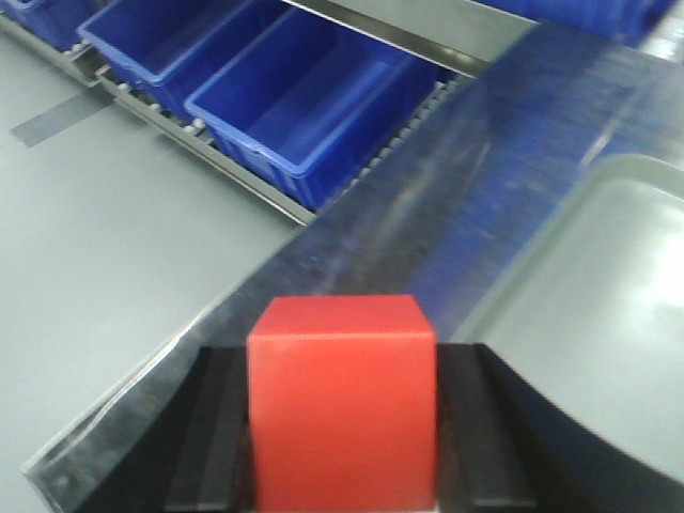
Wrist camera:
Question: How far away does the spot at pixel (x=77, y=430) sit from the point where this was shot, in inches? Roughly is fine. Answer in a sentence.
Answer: The spot at pixel (x=77, y=430) is at a depth of 13 inches.

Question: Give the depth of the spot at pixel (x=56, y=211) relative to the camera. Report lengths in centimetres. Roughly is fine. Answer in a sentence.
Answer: The range from the camera to the spot at pixel (x=56, y=211) is 136 centimetres.

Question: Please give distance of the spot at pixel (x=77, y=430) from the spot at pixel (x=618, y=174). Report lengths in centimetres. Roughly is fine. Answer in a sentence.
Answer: The distance of the spot at pixel (x=77, y=430) from the spot at pixel (x=618, y=174) is about 38 centimetres.

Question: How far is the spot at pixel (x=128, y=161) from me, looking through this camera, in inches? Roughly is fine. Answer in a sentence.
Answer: Along the camera's viewing axis, the spot at pixel (x=128, y=161) is 56 inches out.

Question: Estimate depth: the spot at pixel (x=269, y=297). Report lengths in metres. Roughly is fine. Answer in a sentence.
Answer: The spot at pixel (x=269, y=297) has a depth from the camera of 0.32 metres.

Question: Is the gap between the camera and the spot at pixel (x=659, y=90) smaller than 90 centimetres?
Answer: Yep

